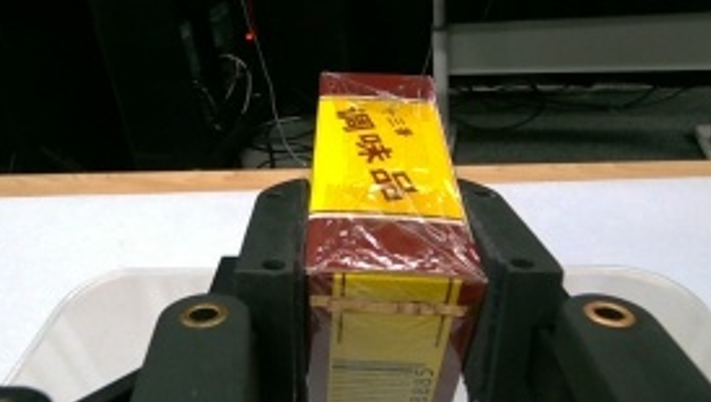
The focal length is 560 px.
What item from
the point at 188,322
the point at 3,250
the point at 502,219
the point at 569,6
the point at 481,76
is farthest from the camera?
the point at 481,76

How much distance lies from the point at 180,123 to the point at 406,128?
5.086ft

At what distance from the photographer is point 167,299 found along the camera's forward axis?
0.234 metres

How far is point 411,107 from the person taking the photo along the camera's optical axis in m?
0.128

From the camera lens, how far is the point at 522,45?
1.625 m

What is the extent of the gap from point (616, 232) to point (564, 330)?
0.319 metres

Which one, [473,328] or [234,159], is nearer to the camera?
[473,328]

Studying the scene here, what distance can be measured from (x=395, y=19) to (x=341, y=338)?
187.3cm

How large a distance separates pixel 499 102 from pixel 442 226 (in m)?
2.101

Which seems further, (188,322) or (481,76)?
(481,76)

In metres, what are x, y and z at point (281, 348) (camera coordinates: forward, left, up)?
(0.079, 0.011, -0.021)

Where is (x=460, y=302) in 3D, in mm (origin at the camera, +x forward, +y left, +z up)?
(82, -15, -15)

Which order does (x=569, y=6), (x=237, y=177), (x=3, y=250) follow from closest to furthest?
(x=3, y=250) → (x=237, y=177) → (x=569, y=6)

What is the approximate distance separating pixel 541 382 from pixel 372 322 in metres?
0.025

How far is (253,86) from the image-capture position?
1.987 metres

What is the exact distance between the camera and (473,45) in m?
1.642

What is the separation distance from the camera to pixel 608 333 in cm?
7.0

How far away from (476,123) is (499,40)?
0.412 meters

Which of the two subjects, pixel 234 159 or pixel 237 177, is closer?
pixel 237 177

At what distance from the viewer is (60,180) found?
0.539m

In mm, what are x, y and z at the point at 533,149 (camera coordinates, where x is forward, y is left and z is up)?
(1810, -557, 163)

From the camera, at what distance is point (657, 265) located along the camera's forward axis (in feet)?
1.089

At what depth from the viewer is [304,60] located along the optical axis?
190.7cm
